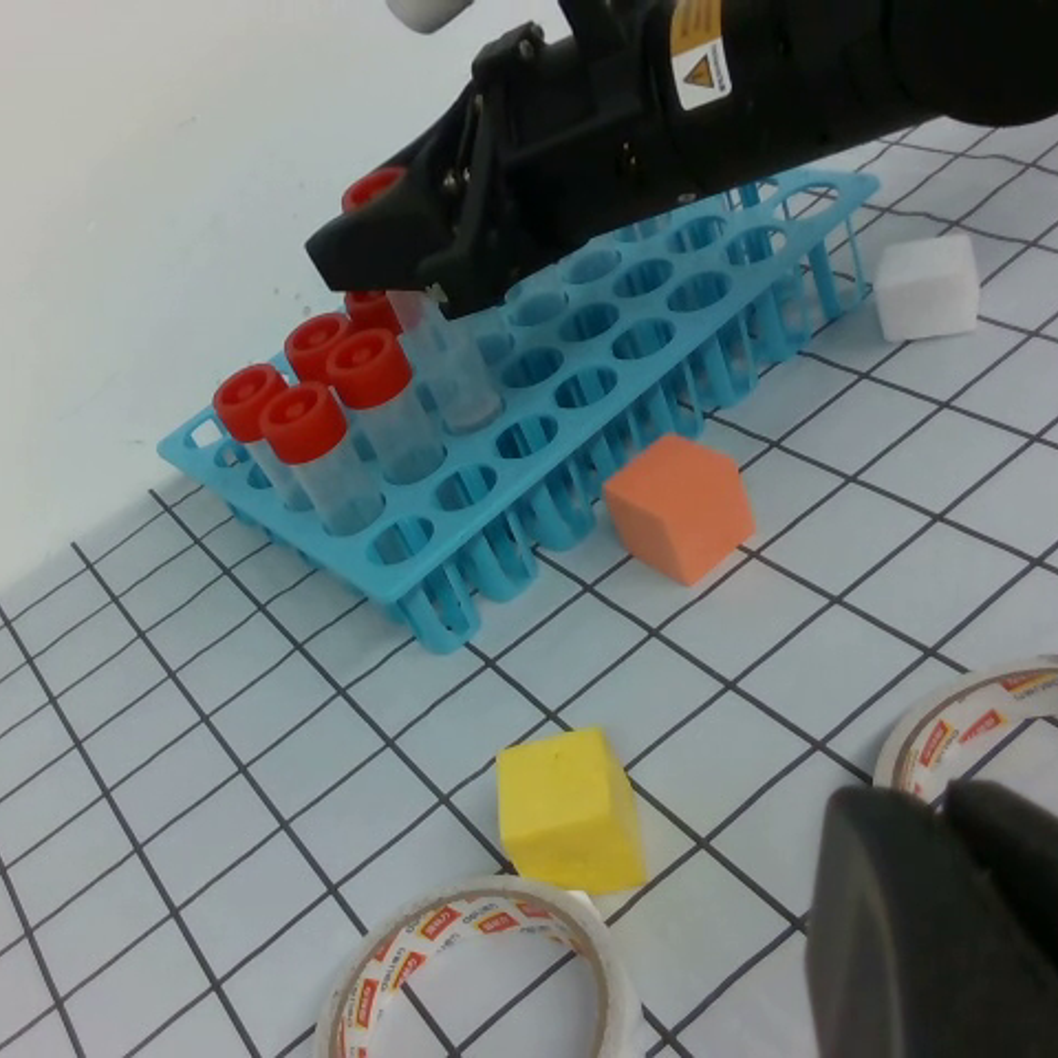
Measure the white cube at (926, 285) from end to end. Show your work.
True size: about 4.2 cm
Opposite edges: (917, 238), (936, 338)
Size in pixels = sqrt((936 - 917)^2 + (338 - 238)^2) = 102 px
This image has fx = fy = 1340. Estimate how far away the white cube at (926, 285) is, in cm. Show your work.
Depth = focal length * true size / size in pixels = 1340 * 4.2 / 102 = 55.2 cm
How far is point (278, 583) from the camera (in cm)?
60.2
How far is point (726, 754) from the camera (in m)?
0.426
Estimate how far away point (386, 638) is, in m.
0.540
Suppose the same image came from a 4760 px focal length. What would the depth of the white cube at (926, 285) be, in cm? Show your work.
Depth = focal length * true size / size in pixels = 4760 * 4.2 / 102 = 196.0 cm
